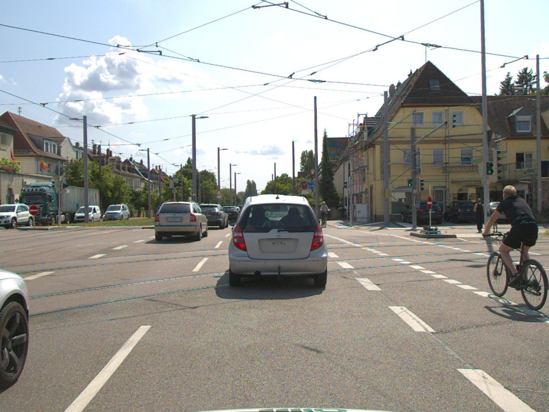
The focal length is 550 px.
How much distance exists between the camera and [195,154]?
155ft

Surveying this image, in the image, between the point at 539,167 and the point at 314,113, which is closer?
the point at 539,167

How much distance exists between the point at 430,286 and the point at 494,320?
2.76 metres

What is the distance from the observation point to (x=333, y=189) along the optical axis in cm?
6570

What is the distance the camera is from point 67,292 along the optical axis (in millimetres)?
9299

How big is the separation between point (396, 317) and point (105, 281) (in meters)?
5.74

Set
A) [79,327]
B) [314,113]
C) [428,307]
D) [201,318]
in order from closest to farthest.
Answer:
1. [79,327]
2. [201,318]
3. [428,307]
4. [314,113]

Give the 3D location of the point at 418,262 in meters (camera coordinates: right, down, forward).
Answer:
(3.60, 1.33, 13.83)

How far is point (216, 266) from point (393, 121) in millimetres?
34626

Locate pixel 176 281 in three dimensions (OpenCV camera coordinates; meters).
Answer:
(-1.86, 1.36, 10.51)

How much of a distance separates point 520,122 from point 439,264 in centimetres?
3651

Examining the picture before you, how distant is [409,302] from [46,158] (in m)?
74.3

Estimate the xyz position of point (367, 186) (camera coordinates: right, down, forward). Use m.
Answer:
(8.12, -1.61, 48.28)

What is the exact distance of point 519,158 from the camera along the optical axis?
48.3m

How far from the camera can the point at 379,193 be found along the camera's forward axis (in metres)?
44.7

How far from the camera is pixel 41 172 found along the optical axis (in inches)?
2953

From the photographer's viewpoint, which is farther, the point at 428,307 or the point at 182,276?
the point at 182,276

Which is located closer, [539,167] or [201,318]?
[201,318]

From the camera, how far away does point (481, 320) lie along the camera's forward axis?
23.8ft

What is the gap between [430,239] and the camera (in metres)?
22.5

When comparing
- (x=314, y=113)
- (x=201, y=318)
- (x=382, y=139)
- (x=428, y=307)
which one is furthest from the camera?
(x=314, y=113)

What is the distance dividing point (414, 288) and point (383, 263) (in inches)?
148

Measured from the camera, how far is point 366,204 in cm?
4388
